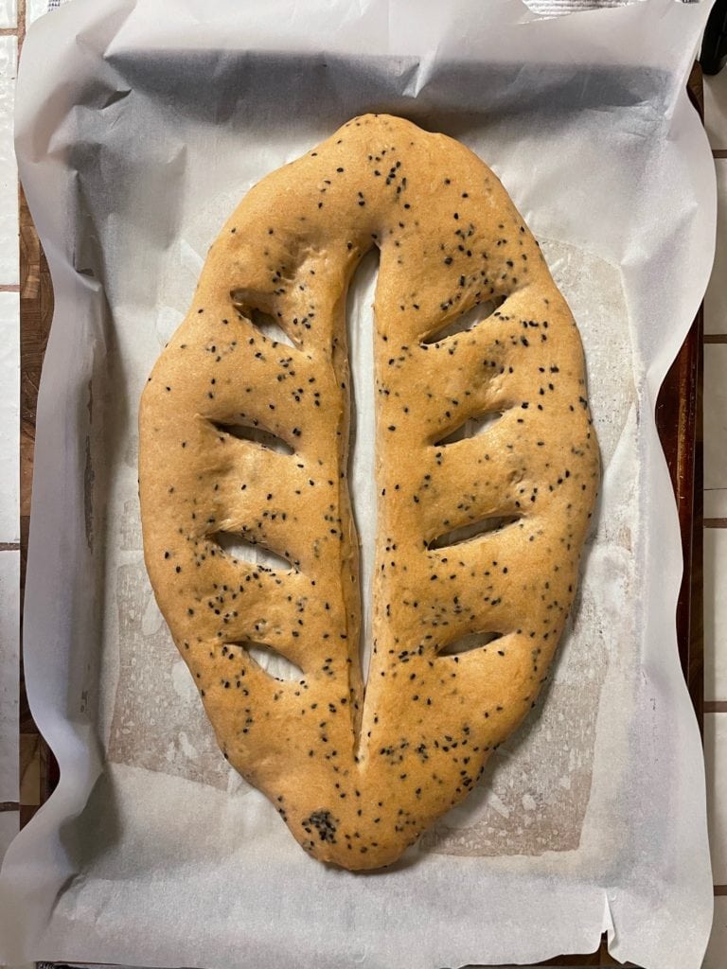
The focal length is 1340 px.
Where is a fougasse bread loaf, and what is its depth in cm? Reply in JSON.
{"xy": [425, 486], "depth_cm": 62.8}
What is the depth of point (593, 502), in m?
0.637
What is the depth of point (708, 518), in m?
0.676
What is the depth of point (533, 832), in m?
0.641
